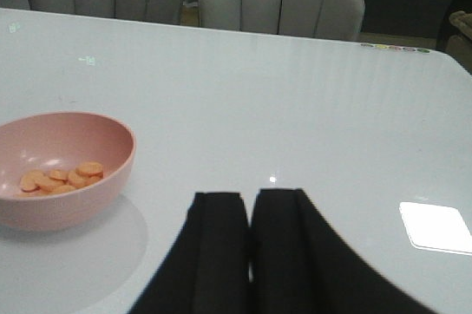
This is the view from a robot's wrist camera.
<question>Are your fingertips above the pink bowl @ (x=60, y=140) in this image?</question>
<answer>no</answer>
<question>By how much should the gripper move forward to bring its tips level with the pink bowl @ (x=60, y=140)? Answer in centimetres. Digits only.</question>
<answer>27.6</answer>
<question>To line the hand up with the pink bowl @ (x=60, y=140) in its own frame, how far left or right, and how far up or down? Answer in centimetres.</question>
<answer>17.7 to the left, 10.4 down</answer>
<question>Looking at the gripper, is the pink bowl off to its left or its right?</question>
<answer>left</answer>
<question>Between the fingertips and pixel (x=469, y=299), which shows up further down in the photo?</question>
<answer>pixel (x=469, y=299)</answer>
